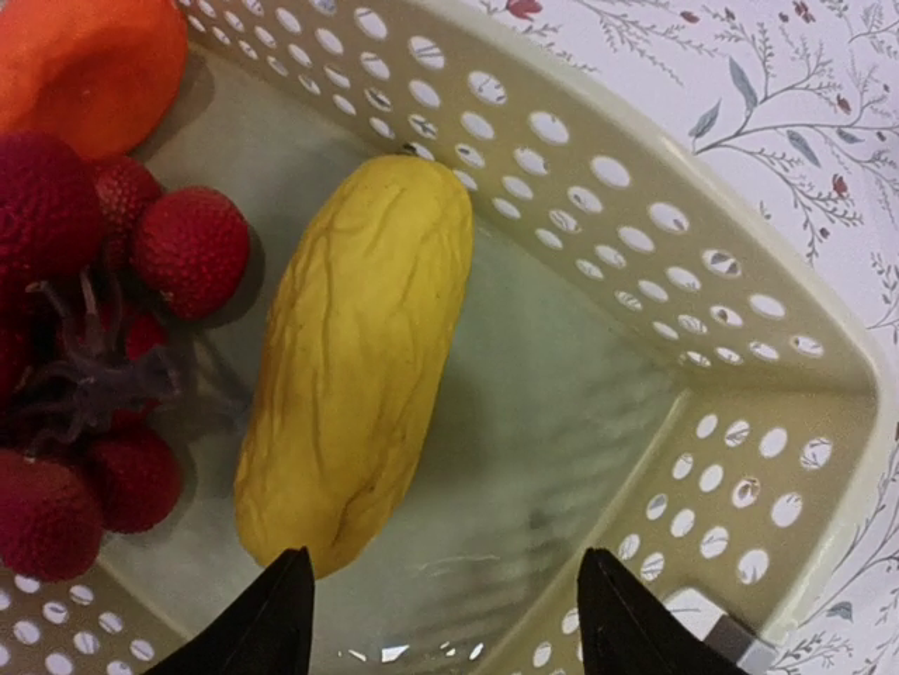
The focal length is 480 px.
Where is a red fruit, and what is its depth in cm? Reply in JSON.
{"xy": [191, 238], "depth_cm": 11.8}
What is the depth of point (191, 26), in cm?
13.9
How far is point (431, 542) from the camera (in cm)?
14.6
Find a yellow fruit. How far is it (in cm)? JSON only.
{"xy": [363, 315], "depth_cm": 10.2}
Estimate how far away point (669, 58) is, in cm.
16.5
